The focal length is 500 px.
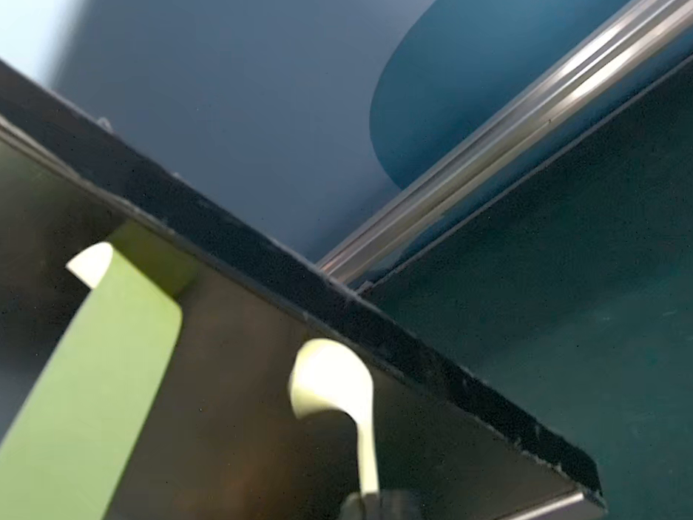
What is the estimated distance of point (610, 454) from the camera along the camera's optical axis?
34.8 cm

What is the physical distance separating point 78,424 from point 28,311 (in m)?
0.049

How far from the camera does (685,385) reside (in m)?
0.326

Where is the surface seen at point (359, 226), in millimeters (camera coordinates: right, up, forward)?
(17, 37, 565)

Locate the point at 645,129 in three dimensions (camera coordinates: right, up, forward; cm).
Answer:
(25.5, 10.4, 41.1)

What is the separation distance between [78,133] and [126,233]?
0.020 meters

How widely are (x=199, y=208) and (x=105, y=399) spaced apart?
41 mm

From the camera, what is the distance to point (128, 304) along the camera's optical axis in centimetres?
10.1

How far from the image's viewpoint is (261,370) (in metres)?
0.132

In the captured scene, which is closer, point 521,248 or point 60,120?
point 60,120

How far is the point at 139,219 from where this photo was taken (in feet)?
0.334

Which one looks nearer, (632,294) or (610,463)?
(610,463)

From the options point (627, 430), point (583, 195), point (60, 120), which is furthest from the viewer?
point (583, 195)

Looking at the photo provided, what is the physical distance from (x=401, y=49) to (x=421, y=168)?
123mm

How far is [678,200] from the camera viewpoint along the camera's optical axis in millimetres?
369

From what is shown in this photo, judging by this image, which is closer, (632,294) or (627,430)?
(627,430)

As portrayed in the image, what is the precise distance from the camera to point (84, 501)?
0.083 metres

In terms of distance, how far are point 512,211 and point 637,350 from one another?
181mm

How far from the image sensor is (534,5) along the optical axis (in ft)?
1.299

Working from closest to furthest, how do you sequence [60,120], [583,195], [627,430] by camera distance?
[60,120]
[627,430]
[583,195]

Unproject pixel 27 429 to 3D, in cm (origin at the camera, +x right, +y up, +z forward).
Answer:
(-4.9, -2.4, 7.9)

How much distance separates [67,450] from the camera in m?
0.083

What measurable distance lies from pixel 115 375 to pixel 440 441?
0.313ft
